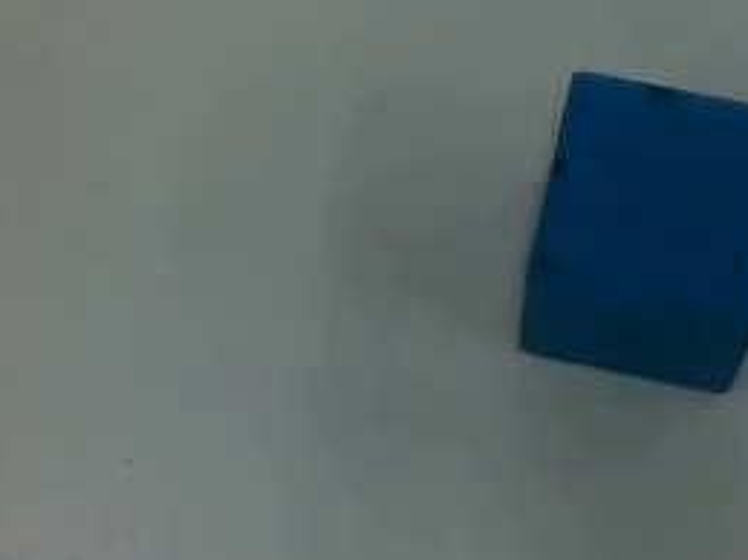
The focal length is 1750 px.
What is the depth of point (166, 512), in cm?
40.1
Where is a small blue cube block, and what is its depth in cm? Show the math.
Location: (665, 189)
Opposite edges: (629, 373), (684, 92)
Size in the image = sqrt((684 - 629)^2 + (373 - 92)^2) = 286 px
Actual size ≈ 6.6 cm
Distance from the camera = focal length * actual size / size in the image = 1750 * 6.6 / 286 = 40.4 cm
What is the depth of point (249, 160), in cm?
43.0
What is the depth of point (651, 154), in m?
0.373
